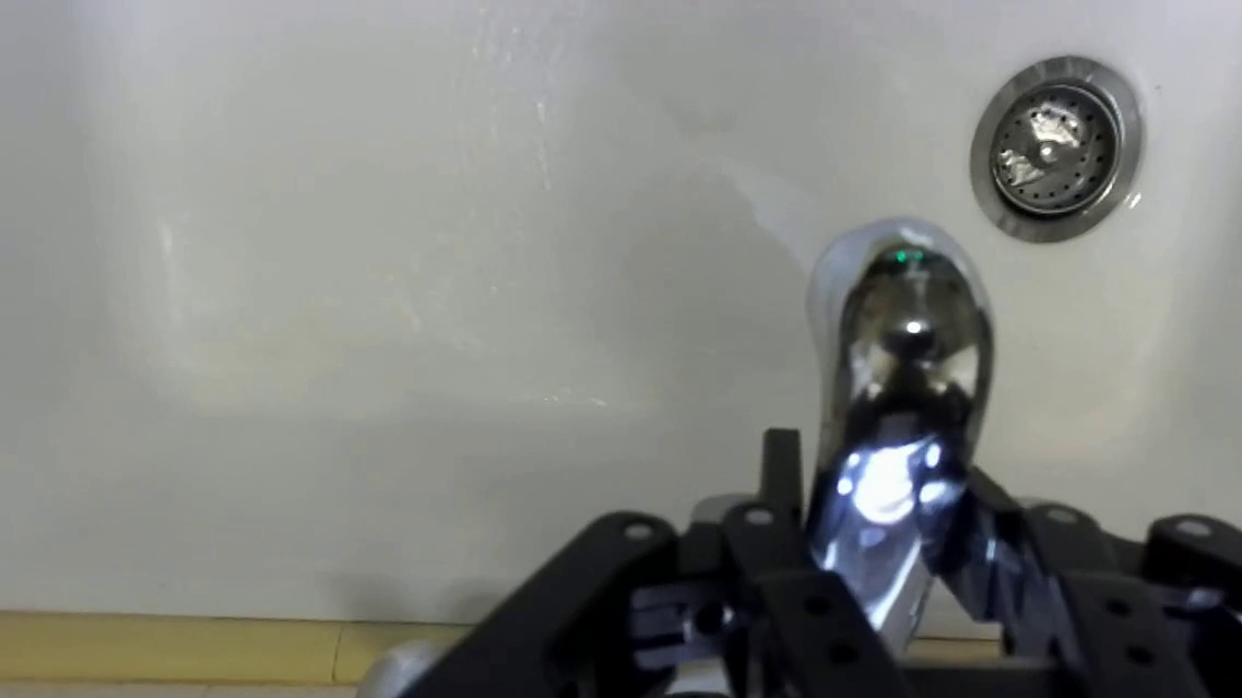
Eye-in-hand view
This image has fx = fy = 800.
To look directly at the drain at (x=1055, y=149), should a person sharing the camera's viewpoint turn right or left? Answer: Right
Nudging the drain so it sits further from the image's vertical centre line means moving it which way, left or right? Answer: Right
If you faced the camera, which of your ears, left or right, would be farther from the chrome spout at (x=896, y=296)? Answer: Right
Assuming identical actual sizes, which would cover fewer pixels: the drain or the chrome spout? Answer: The drain
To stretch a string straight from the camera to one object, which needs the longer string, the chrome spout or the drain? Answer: The drain
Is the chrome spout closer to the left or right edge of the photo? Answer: Right
